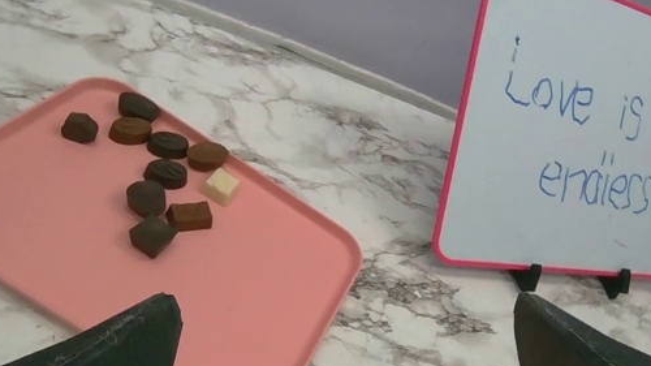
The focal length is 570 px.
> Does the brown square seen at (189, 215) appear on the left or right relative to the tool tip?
left
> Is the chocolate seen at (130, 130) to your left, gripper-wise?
yes
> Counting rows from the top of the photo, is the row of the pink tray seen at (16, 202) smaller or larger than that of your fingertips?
smaller
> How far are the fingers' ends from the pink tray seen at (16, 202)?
38.0 cm
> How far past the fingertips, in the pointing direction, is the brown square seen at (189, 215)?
23.3 cm
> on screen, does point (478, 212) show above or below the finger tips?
above
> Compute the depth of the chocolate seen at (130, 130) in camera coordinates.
49.3 cm
